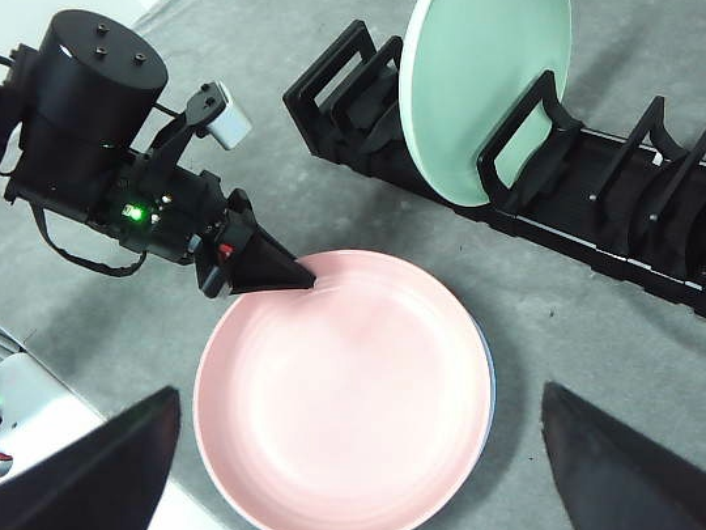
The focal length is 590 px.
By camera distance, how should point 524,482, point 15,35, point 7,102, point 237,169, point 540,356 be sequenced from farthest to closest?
point 15,35, point 237,169, point 540,356, point 524,482, point 7,102

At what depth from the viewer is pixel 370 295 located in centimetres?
47.8

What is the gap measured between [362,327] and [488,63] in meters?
0.229

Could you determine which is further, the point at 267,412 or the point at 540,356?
the point at 267,412

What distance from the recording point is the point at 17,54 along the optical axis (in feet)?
1.083

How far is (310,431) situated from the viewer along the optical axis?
438 millimetres

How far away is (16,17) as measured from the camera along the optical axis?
1385 mm

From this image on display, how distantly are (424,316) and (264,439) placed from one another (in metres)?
0.151

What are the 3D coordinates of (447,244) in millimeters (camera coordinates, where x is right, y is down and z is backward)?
(81, -18, -503)

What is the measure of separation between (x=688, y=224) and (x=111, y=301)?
0.514 metres

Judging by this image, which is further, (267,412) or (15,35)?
(15,35)

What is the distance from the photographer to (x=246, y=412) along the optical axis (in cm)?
45.1

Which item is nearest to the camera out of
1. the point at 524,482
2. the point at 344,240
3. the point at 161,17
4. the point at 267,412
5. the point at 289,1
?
the point at 524,482

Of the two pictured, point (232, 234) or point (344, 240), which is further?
point (344, 240)

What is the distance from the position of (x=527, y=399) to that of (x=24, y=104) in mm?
362

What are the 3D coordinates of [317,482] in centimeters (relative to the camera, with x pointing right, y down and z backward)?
(-2.5, 15.2, -41.5)

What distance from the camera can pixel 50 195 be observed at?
0.354 meters

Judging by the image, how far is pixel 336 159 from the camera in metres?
0.595

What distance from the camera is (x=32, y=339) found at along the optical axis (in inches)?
23.64

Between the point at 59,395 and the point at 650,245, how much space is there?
51.3cm

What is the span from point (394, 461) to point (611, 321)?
18.3cm

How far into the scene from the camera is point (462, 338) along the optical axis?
0.430m

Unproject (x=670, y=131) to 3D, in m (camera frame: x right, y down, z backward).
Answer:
(0.265, -0.112, -0.491)
